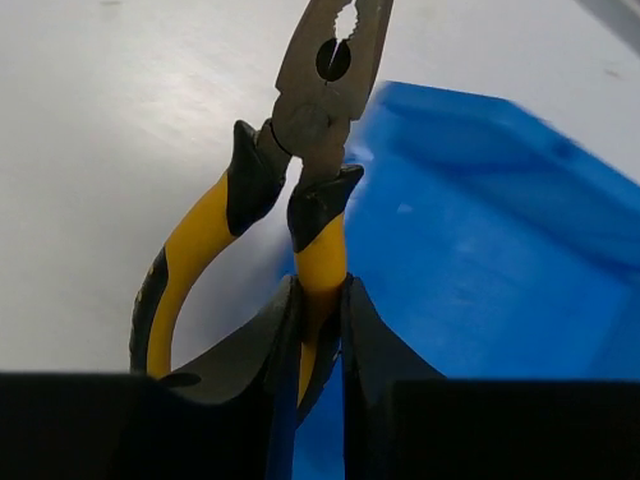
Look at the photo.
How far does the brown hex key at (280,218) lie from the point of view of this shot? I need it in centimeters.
I don't see any brown hex key in this image.
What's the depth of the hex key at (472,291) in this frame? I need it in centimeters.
The camera can't see the hex key from here.
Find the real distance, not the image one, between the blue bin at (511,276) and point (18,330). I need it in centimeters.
28.9 cm.
